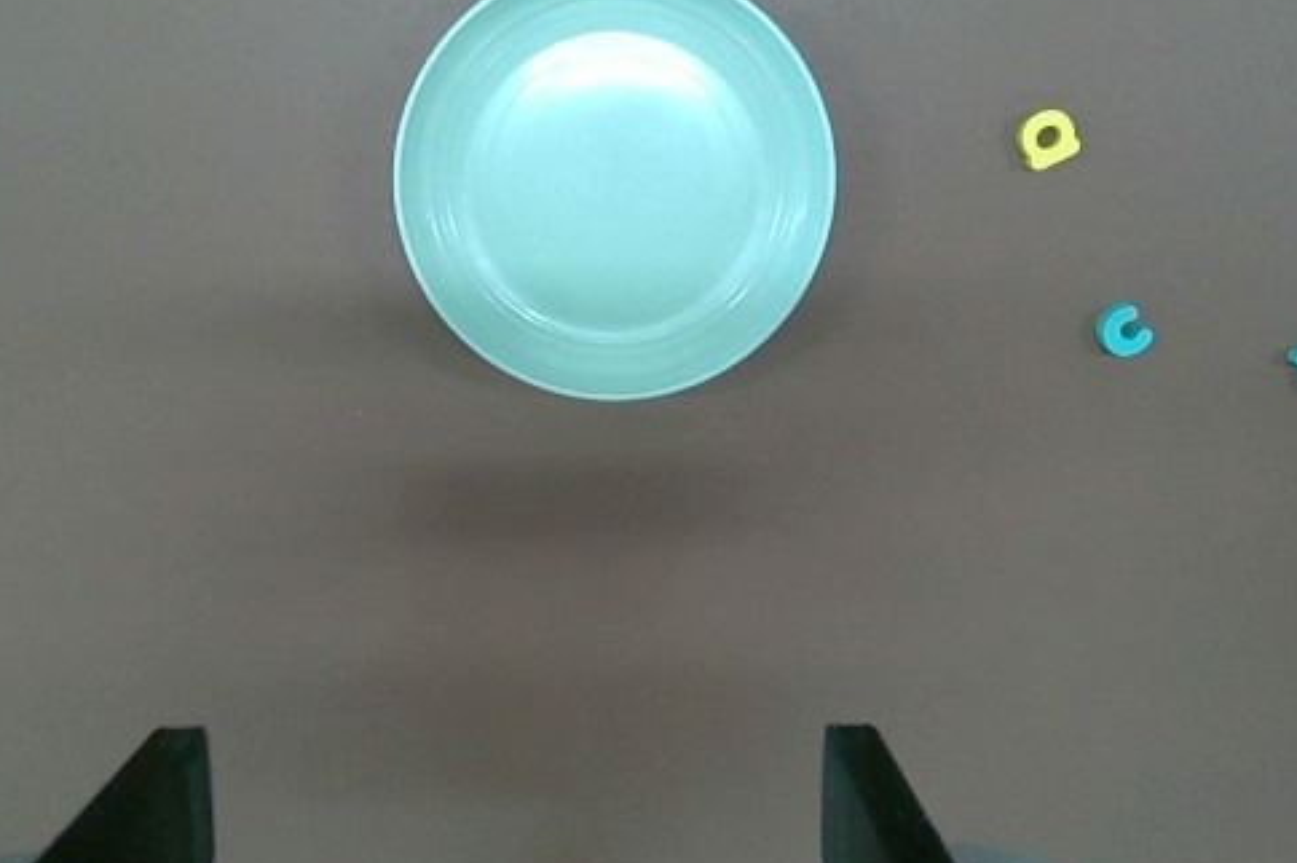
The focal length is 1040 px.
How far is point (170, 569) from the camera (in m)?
0.537
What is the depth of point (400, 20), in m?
0.474
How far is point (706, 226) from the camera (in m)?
0.489
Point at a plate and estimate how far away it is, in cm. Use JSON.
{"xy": [615, 175], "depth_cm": 48.4}
